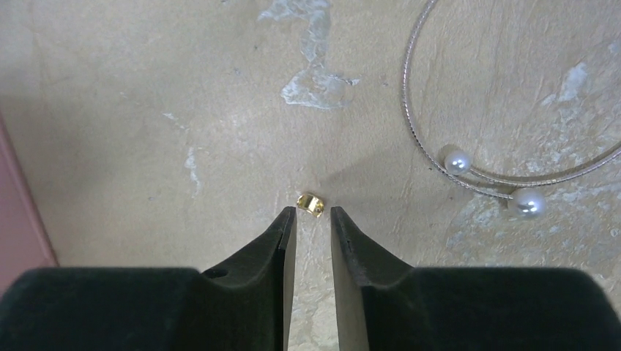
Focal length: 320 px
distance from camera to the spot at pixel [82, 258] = 21 cm
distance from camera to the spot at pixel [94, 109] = 17 cm
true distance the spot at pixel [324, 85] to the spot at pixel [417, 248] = 10 cm
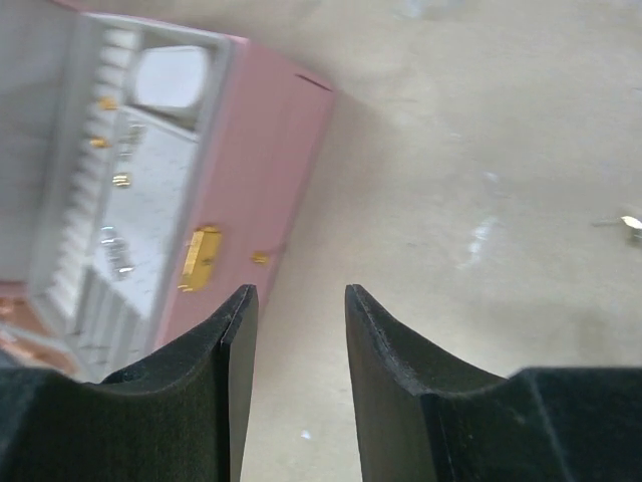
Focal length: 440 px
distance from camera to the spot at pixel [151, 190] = 25 cm
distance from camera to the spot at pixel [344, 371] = 26 cm
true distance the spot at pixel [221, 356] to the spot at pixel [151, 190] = 19 cm
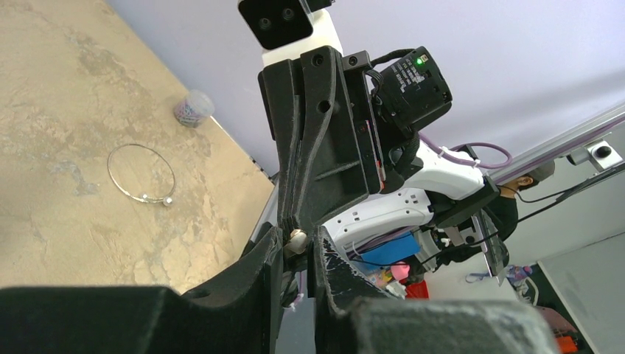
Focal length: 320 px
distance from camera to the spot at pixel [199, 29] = 68 cm
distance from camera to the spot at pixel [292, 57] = 22 cm
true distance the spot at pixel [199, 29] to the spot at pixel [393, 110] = 58 cm
